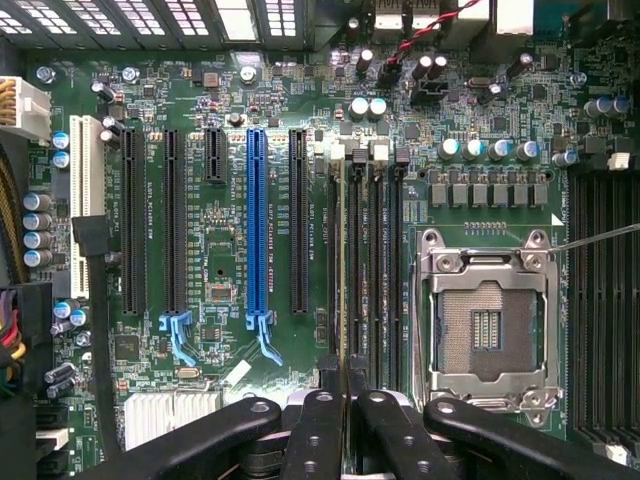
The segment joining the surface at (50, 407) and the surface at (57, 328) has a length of 4 centimeters.
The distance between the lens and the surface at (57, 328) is 18 centimeters.
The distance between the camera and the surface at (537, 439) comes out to 9 centimeters.
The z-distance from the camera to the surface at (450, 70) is 20 centimeters.
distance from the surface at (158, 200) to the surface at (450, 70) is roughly 16 centimeters
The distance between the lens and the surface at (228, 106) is 20 centimeters.
